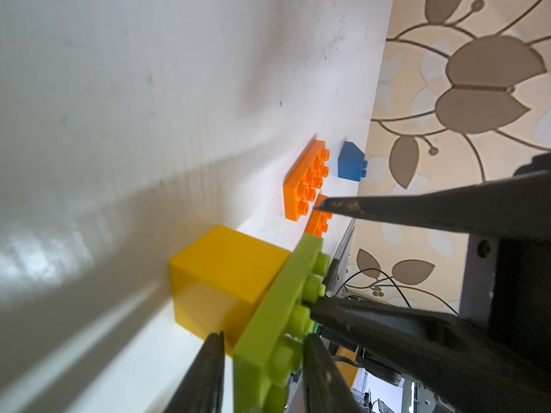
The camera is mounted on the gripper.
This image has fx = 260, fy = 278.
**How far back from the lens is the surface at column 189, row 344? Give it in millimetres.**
122 mm

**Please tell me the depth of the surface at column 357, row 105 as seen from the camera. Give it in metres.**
0.347 m

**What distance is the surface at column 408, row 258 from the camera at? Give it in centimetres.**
65.6 cm

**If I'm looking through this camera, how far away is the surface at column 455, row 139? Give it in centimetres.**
51.9 cm

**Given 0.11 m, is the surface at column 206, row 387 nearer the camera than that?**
yes

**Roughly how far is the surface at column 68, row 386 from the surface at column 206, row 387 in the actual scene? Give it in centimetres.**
4.0 cm

